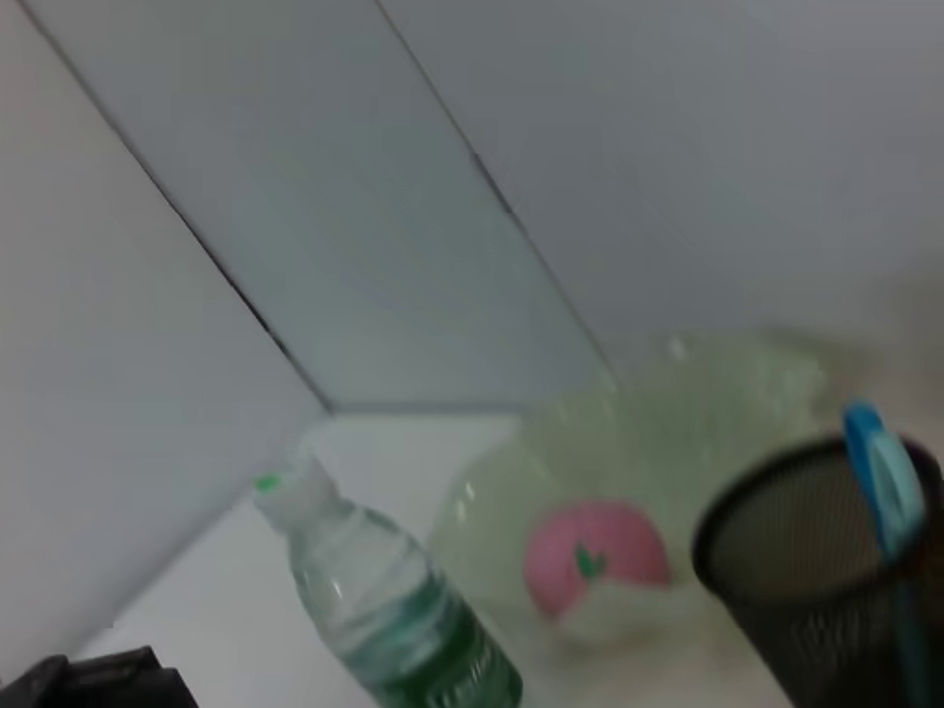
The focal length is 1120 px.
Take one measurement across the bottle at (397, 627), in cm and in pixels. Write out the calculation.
Actual span ≈ 5.8 cm
Endpoints: (347, 668), (450, 586)
Apparent span = √((450 - 347)² + (668 - 586)²) = 132 px
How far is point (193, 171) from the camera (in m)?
0.93
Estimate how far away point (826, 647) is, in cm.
35.4
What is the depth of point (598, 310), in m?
0.68
